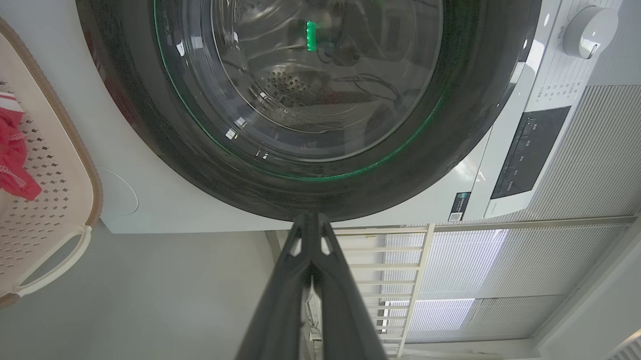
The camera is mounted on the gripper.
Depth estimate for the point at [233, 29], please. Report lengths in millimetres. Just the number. 340
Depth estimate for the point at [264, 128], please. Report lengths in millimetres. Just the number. 403
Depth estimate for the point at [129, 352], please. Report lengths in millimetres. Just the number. 607
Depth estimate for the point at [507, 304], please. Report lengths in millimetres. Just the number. 2013
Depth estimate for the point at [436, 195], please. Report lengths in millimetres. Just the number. 408
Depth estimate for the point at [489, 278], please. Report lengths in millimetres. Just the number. 1883
